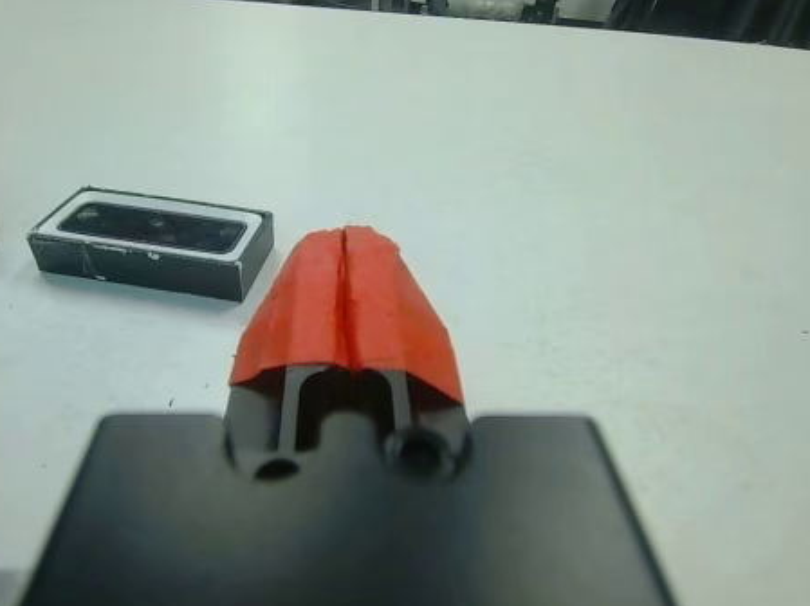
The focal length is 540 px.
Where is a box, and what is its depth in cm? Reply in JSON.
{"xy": [174, 246], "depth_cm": 24.1}
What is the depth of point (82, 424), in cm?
19.0
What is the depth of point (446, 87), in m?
0.462
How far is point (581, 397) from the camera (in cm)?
20.6
